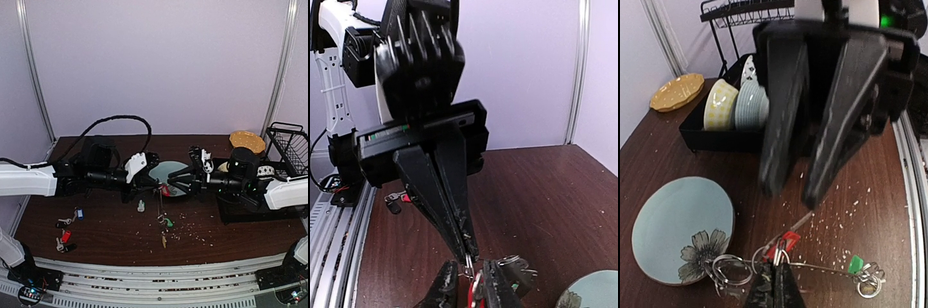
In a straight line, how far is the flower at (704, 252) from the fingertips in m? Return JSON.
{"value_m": 0.242}
